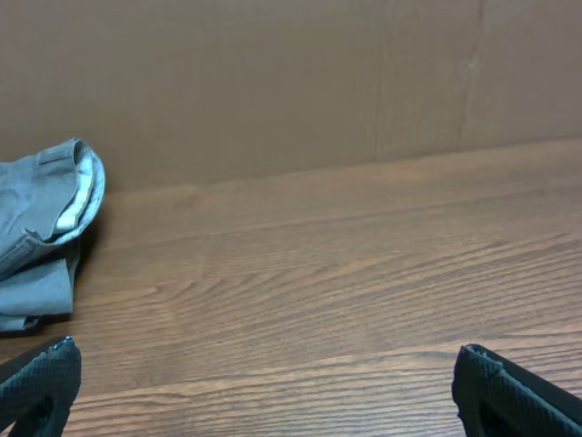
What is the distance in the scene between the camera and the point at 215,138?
586mm

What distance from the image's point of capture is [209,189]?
59.4cm

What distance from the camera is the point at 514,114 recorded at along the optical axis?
0.655 m

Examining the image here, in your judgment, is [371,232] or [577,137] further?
[577,137]

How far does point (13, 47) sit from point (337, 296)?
0.501 metres

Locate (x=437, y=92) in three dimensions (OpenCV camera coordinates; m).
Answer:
(0.222, -0.191, 0.611)

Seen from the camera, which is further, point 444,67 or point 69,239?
point 444,67

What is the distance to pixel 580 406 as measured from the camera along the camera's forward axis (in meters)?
0.067

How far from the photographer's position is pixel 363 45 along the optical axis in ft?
1.815

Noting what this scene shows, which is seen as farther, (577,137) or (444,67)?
(577,137)

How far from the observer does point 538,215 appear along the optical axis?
47.5 centimetres

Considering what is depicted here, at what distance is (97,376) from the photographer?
0.991ft

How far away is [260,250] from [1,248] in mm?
245

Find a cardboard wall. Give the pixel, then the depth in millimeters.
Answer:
(268, 84), 558 millimeters

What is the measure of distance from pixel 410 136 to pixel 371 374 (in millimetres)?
447

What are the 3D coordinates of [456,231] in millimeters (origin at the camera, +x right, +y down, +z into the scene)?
(186, 14, 454)

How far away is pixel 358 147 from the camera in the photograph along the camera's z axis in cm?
63.5

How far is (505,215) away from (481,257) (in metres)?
0.103
